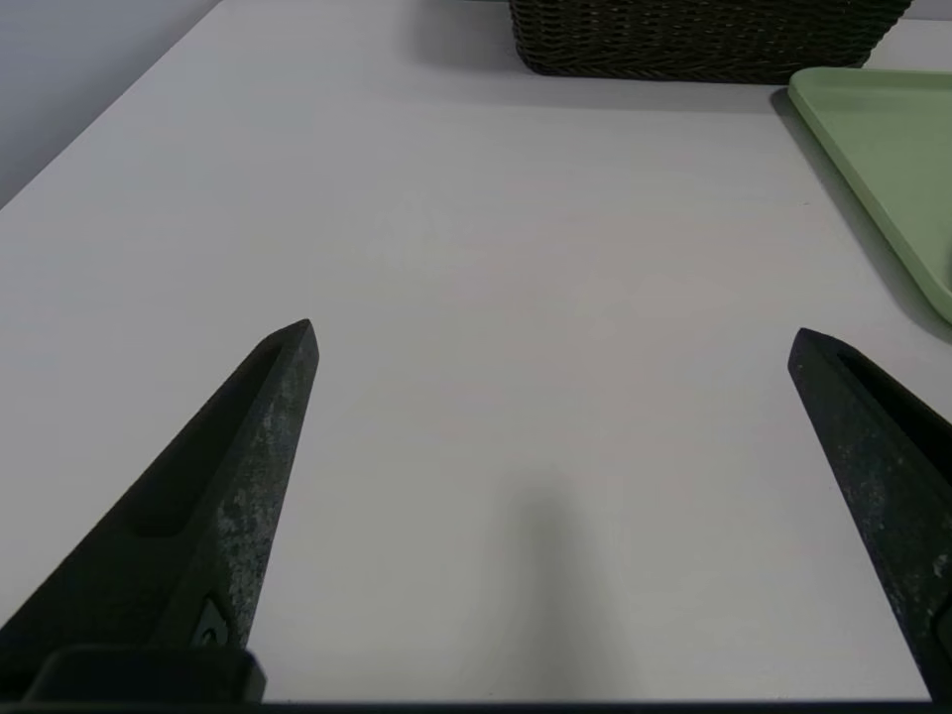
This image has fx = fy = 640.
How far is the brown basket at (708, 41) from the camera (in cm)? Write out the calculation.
Physical size ≈ 23.2 cm
Edges: (517, 41), (877, 41)
Size in the image = 877 - 517 = 360 px
Distance = focal length * physical size / size in the image = 640 * 23.2 / 360 = 41.2 cm
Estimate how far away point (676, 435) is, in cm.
21.7
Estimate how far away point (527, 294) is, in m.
0.269
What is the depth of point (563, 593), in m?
0.177
